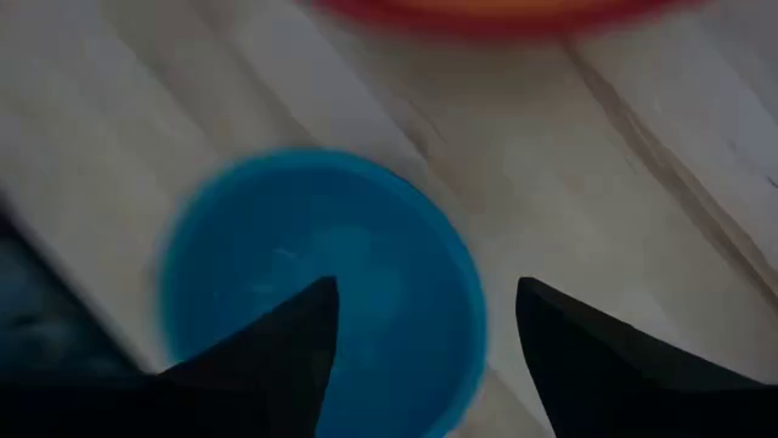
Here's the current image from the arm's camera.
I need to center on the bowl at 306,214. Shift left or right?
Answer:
left
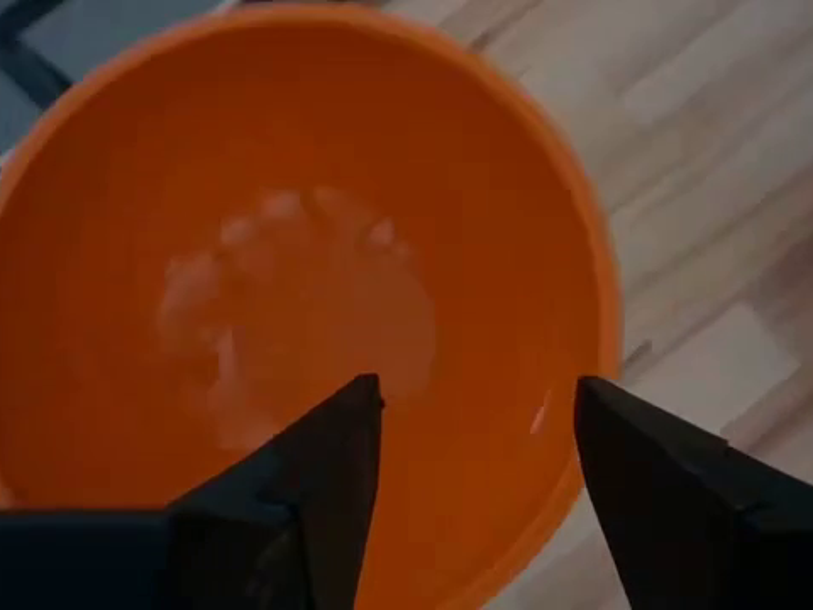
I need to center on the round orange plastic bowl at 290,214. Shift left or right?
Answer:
left
